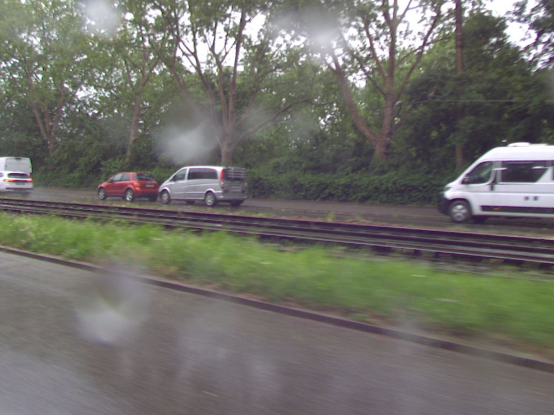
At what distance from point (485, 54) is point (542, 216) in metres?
9.63

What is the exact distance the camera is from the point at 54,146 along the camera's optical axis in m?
47.9

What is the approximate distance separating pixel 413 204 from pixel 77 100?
33.6 meters

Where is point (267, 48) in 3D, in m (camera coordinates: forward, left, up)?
(39.05, 0.68, 10.95)

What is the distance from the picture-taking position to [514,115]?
87.1 feet

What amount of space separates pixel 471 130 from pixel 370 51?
38.8 ft

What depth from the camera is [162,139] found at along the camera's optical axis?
139 feet

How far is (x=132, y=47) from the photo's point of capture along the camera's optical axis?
120 feet

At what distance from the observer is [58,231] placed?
1002 cm

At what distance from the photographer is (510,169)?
17310 millimetres

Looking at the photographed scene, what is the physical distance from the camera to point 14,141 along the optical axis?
47.6m

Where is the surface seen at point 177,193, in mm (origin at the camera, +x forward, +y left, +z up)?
(27554, 4827, 713)

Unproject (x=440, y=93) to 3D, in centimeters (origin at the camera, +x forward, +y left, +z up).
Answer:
(2472, -729, 493)

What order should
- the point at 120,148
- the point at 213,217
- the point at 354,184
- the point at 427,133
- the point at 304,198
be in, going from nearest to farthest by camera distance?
the point at 213,217 < the point at 427,133 < the point at 354,184 < the point at 304,198 < the point at 120,148

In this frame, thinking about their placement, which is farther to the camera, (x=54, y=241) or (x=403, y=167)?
(x=403, y=167)

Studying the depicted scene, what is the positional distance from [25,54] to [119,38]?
8904mm

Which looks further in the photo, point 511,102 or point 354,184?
point 354,184

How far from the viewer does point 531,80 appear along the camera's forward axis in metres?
21.7

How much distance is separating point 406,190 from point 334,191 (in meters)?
3.94

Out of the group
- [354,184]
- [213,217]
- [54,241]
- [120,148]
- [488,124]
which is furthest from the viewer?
[120,148]

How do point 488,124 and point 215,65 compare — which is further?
point 215,65

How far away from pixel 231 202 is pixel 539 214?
13966 mm

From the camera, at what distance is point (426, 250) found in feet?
31.5
